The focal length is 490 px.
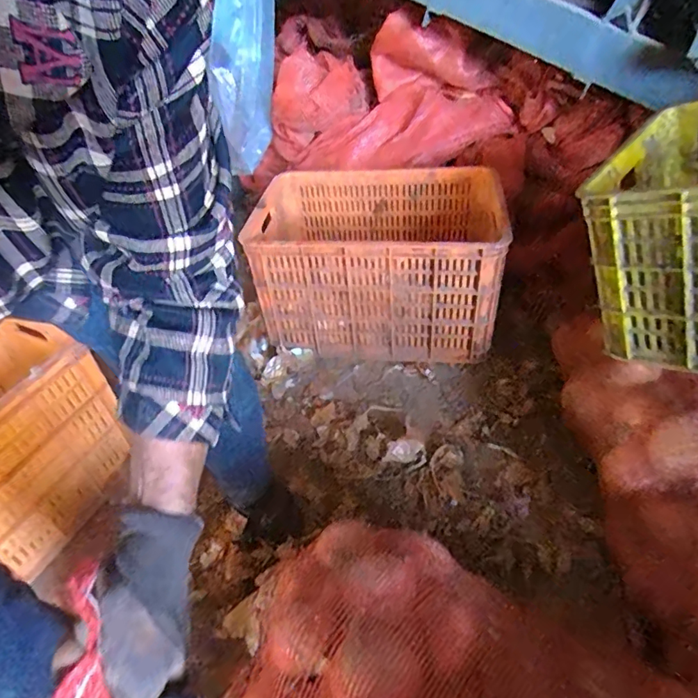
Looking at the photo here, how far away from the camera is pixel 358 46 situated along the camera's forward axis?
53.47 inches

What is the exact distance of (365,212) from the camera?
1.13 metres

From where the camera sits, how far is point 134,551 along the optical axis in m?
0.30

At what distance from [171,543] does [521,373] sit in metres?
0.78

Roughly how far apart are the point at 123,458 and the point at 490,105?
1.07 meters

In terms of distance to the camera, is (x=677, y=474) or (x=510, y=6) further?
(x=510, y=6)

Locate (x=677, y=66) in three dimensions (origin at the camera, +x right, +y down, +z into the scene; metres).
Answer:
(0.499, -0.430, 0.738)

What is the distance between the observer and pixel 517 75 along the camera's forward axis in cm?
104.6

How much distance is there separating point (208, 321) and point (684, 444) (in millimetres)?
595

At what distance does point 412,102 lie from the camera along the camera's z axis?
3.843ft

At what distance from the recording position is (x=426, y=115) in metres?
1.17

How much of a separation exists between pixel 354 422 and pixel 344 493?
0.13 m

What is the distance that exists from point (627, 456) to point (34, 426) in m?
0.84

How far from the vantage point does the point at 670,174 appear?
0.73 metres

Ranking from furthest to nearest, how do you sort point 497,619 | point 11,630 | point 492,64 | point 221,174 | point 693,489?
point 492,64, point 693,489, point 497,619, point 11,630, point 221,174

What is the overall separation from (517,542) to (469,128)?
88.8 centimetres

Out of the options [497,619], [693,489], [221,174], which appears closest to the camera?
[221,174]

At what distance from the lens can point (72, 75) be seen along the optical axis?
15.6 cm

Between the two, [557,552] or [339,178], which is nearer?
[557,552]

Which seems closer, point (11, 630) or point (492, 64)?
point (11, 630)

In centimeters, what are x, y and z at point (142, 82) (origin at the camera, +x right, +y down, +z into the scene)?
(-8.4, -10.8, 19.8)

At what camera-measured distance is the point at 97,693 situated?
0.27 meters

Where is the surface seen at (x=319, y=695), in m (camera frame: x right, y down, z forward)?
(-0.028, 0.330, 0.462)
